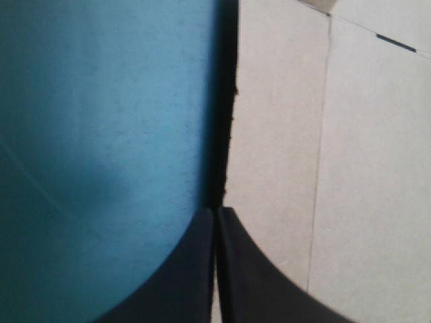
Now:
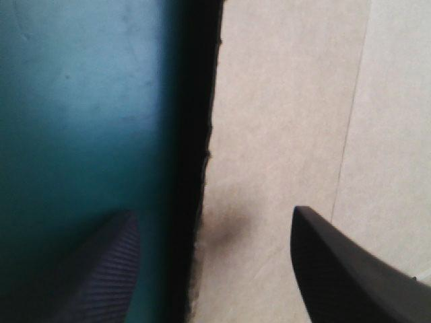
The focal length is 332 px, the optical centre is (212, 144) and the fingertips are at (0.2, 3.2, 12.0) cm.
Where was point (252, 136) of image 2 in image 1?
[250, 185]
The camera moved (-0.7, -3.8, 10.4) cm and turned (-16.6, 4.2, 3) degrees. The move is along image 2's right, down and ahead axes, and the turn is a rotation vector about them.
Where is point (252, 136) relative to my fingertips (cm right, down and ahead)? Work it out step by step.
Match in image 1: (250, 185)
Lens distortion: small
Without the rotation = (250, 185) rotated by (16.6, -4.2, -3) degrees = (225, 87)
Disparity in y = 87 − 136 = -49 px
Pixels from centre = 87 − 144 = -57 px
Depth = (focal length × move down − pixels from centre × move ahead) ÷ disparity = (332 × (-3.8) − (-57) × 10.4) ÷ (-49) = (-1261.6 − (-592.8)) ÷ (-49) = -668.8 ÷ (-49) = 13.6 cm
Right of the camera = (x − centre x) × depth ÷ focal length = (252 − 212) × 13.6 ÷ 332 = 1.6 cm
Down from the camera = (y − centre y) × depth ÷ focal length = (136 − 144) × 13.6 ÷ 332 = -0.3 cm
From the fingertips = (right, down, depth) − fingertips = (1.6, -0.3, 13.6) − (0.2, 3.2, 12.0) = (1.4, -3.5, 1.6) cm
Between the fingers? no
